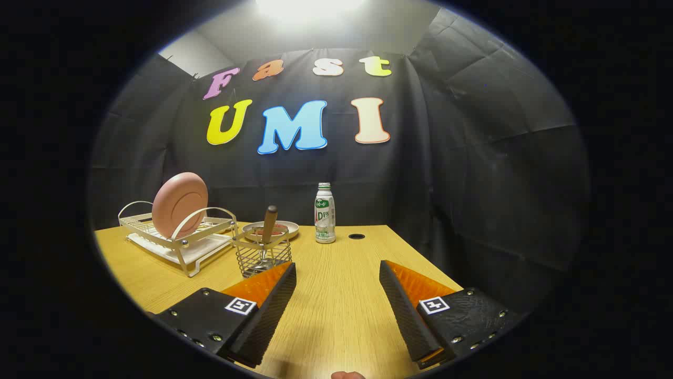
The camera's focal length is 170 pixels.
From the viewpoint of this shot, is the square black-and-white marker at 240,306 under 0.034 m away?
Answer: no
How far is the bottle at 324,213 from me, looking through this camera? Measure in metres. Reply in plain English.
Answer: In this image, the depth of the bottle at 324,213 is roughly 0.472 m.
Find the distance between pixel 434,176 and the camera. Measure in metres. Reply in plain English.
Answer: The distance between the camera and pixel 434,176 comes out to 0.698 m.
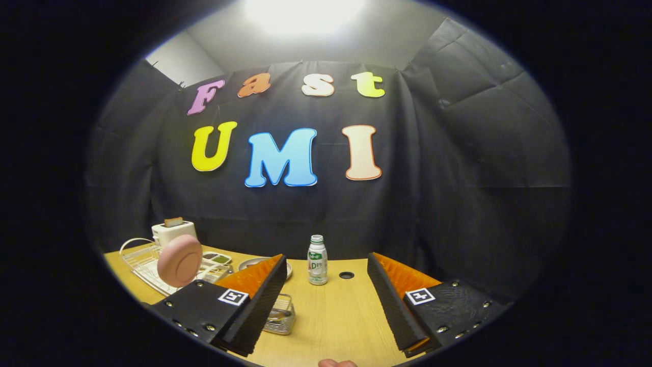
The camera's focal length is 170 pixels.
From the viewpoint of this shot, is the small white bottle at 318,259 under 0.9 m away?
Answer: yes
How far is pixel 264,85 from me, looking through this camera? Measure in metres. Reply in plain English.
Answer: In this image, the depth of pixel 264,85 is roughly 0.734 m.
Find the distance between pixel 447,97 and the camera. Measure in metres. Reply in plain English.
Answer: The distance between the camera and pixel 447,97 comes out to 0.477 m.
